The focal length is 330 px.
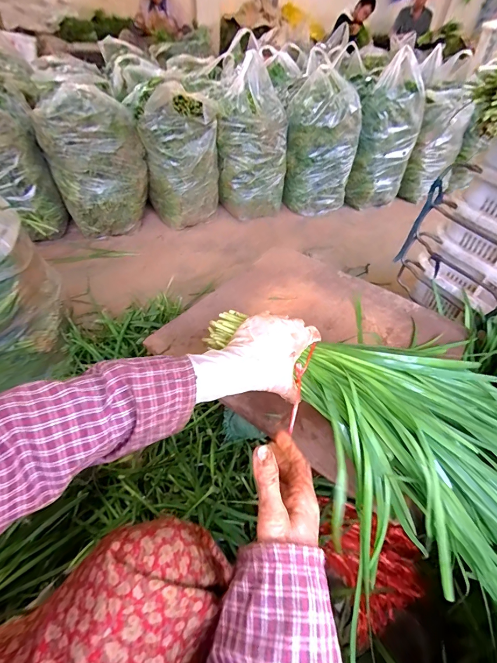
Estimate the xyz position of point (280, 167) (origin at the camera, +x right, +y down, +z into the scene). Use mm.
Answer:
(144, -740, 1467)

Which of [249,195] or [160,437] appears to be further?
[249,195]

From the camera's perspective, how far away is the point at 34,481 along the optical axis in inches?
10.54

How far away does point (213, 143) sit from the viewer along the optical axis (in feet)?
4.303

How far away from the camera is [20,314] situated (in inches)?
24.83

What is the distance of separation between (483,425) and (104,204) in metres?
1.380

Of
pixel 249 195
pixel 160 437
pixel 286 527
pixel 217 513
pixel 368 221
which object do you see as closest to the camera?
pixel 286 527

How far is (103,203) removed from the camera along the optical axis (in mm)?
1276

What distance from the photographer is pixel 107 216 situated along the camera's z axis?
1.314 metres

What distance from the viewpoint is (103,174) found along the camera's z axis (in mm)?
1239

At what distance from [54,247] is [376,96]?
1527mm

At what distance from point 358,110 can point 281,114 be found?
1.095 feet

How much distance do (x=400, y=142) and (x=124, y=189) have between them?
128.0cm

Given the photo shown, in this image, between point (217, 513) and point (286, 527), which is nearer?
point (286, 527)

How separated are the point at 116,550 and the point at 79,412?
0.397 feet

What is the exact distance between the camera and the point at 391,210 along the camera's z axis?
1710mm

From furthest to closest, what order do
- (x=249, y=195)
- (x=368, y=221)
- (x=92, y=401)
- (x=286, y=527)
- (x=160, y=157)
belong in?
(x=368, y=221) → (x=249, y=195) → (x=160, y=157) → (x=92, y=401) → (x=286, y=527)

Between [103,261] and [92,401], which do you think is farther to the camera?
[103,261]

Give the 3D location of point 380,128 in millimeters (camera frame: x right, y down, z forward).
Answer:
(597, -916, 1474)

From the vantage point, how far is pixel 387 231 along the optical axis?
1553 millimetres

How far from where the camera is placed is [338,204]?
162.5 cm

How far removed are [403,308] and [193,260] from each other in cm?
93.9

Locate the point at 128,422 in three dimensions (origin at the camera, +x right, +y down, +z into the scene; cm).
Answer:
(-11.2, 8.5, 30.5)
